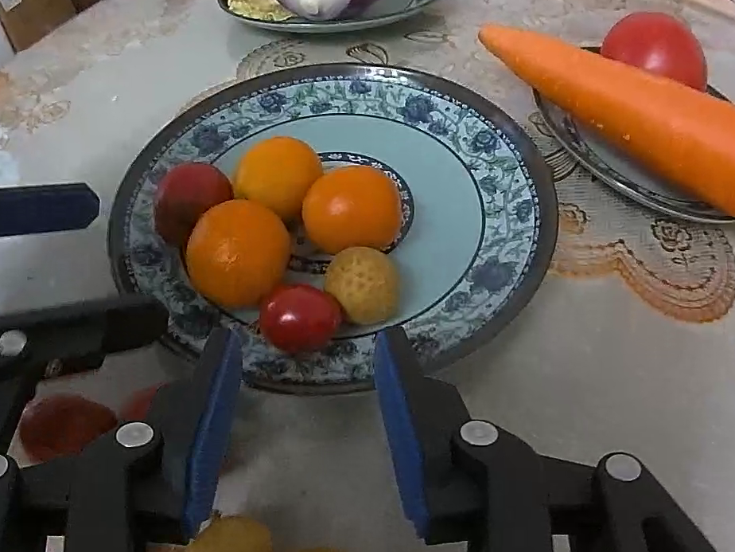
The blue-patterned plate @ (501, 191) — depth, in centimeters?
approximately 18.8 centimeters

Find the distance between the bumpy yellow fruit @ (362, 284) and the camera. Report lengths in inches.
approximately 5.8 inches

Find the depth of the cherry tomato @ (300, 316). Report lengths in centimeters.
approximately 14.0 centimeters

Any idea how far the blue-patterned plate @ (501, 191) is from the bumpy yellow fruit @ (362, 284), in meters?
approximately 0.080 meters

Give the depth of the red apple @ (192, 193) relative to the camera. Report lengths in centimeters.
approximately 17.2 centimeters

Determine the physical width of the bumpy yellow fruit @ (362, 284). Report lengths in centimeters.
approximately 2.4 centimeters

